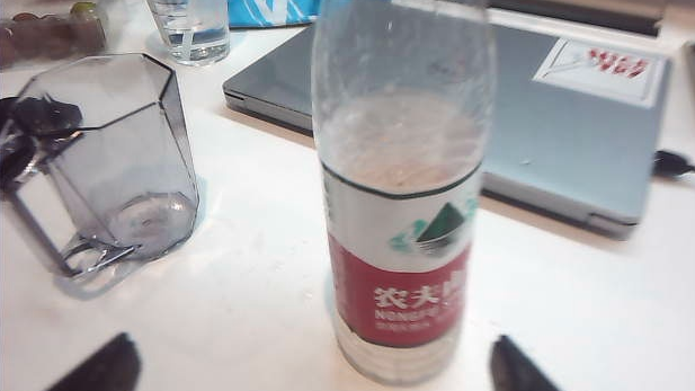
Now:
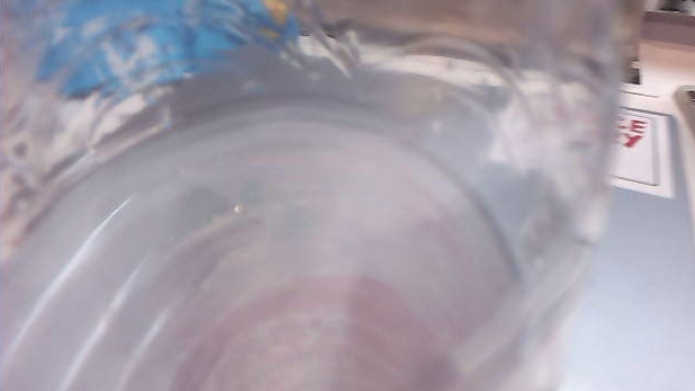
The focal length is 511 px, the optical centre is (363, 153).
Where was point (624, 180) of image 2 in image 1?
[621, 95]
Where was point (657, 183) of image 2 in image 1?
[644, 98]
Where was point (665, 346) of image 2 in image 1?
[621, 178]
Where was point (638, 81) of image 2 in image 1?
[656, 36]
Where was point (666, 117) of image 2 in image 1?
[664, 60]
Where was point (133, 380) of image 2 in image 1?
hidden
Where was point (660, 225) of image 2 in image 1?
[638, 122]
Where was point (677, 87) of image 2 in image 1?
[685, 42]
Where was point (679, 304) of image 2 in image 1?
[636, 161]
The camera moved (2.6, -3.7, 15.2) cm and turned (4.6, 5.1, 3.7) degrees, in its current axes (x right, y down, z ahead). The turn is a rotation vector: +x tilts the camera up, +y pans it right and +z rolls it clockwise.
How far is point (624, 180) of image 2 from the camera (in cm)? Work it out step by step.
In image 1: (621, 95)
Lens distortion: small
With the camera's turn undone = (621, 95) rotated by (-4.6, -5.1, -3.7) degrees = (562, 123)
Shift in x = 562 - 624 = -62 px
Pixels from centre = 562 - 363 = 199 px
Depth = (focal length * move right - pixels from centre * move ahead) / shift = (511 * 2.6 - 199 * 15.2) / (-62) = (1328.6 - 3024.8) / (-62) = -1696.2 / (-62) = 27.4 cm
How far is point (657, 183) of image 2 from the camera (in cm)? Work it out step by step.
In image 1: (644, 98)
Lens distortion: small
With the camera's turn undone = (644, 98) rotated by (-4.6, -5.1, -3.7) degrees = (583, 125)
Shift in x = 583 - 657 = -74 px
Pixels from centre = 583 - 363 = 220 px
Depth = (focal length * move right - pixels from centre * move ahead) / shift = (511 * 2.6 - 220 * 15.2) / (-74) = (1328.6 - 3344) / (-74) = -2015.4 / (-74) = 27.2 cm
